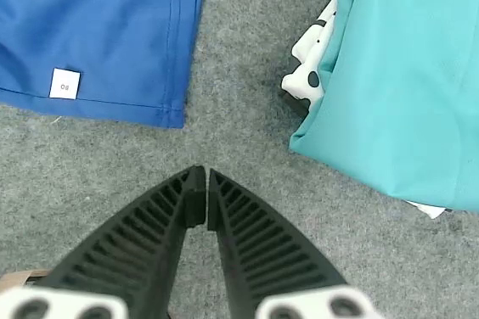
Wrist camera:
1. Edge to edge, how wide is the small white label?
about 16 millimetres
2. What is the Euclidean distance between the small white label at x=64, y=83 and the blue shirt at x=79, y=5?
about 48 millimetres
